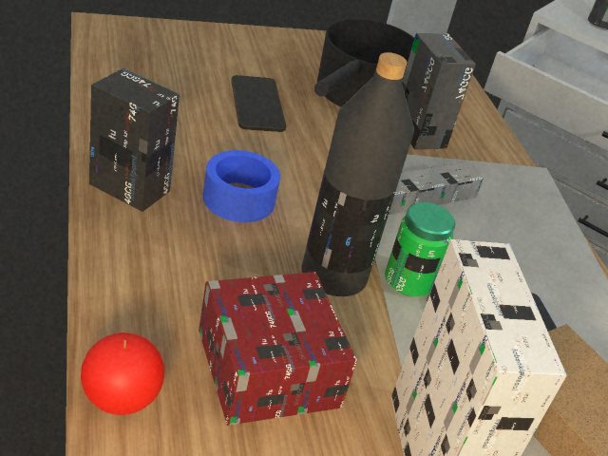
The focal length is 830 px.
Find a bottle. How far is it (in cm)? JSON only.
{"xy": [360, 180], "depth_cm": 93.3}
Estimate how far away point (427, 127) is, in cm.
132.3
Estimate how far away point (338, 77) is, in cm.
125.1
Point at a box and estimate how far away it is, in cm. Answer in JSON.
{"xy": [436, 186], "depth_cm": 120.4}
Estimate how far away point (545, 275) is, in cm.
115.0
